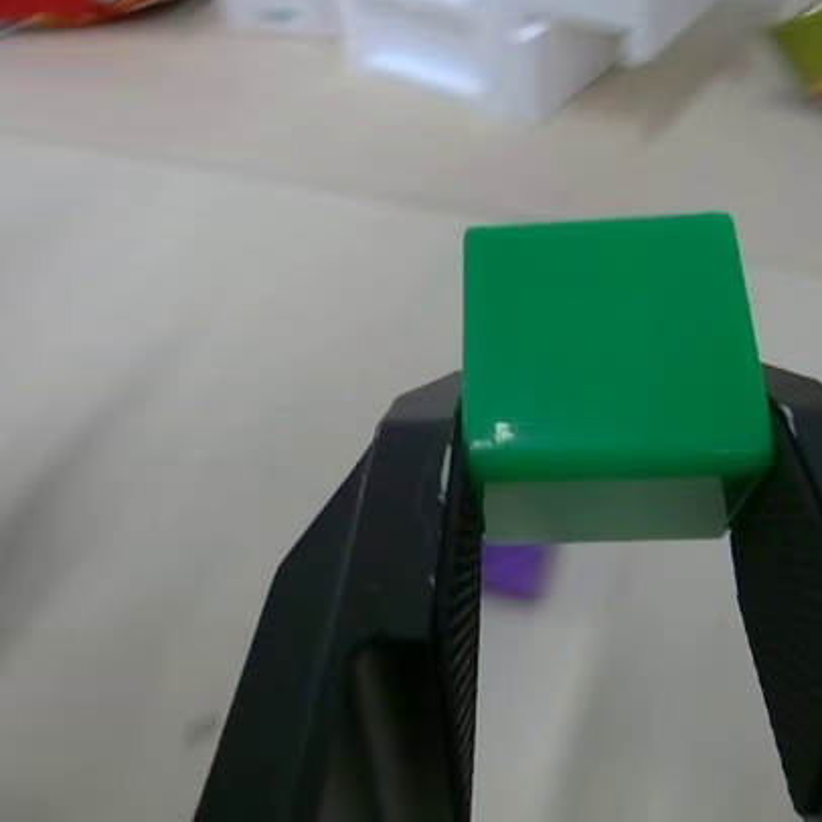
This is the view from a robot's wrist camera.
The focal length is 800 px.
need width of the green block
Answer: 0.030 m
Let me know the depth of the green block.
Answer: 0.081 m
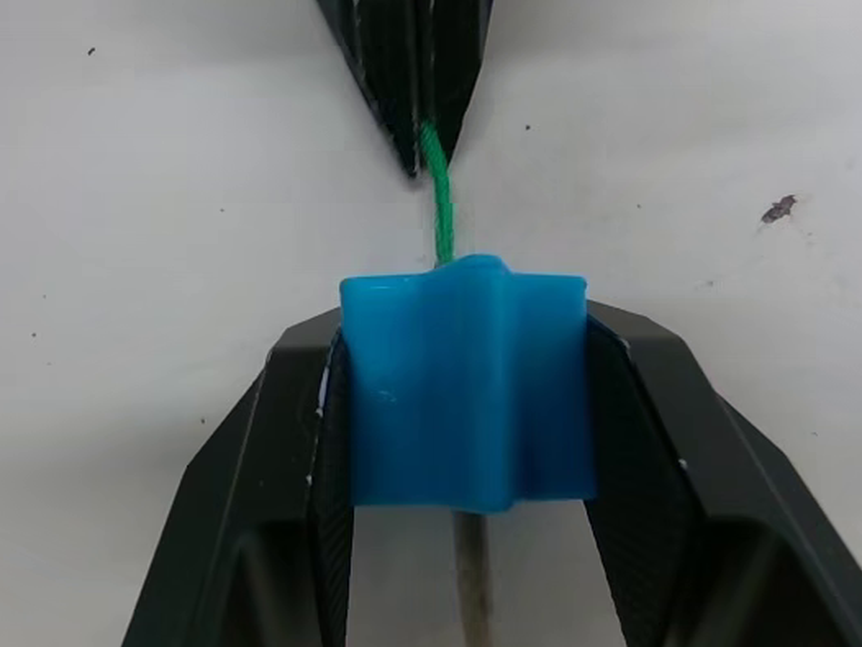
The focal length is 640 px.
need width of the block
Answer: 0.029 m
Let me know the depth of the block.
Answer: 0.076 m
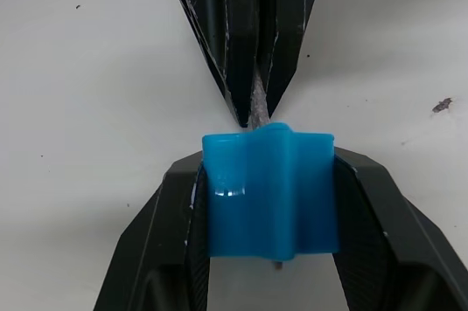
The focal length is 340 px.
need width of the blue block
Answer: 0.029 m
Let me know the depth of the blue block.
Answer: 0.075 m
